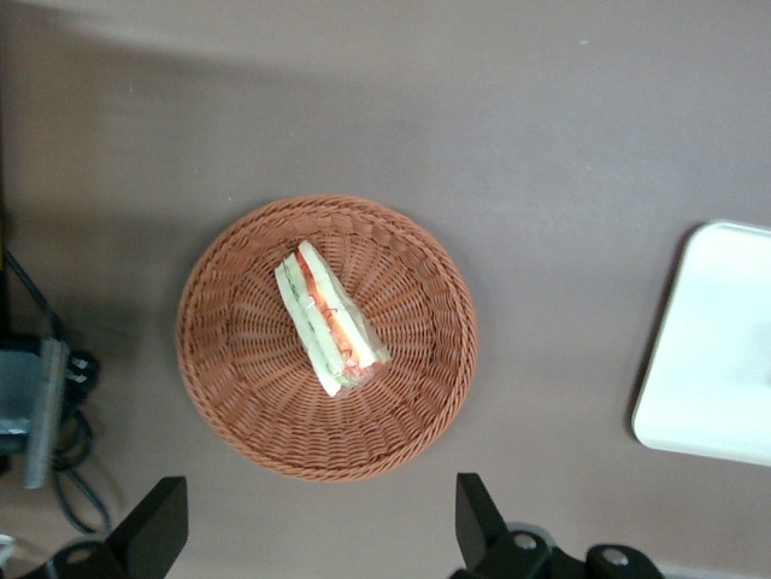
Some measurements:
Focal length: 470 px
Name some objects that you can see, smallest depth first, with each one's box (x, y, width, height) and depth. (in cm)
wrapped sandwich: [275, 241, 115, 156], 38.8 cm
brown wicker basket: [177, 195, 300, 285], 49.8 cm
white plastic tray: [632, 222, 139, 244], 53.5 cm

